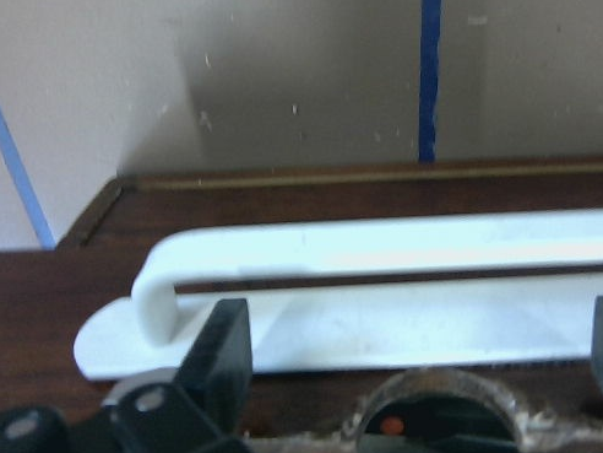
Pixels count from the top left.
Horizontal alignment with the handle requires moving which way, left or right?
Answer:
I'm going with left.
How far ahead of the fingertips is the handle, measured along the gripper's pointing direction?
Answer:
1.3 inches forward.
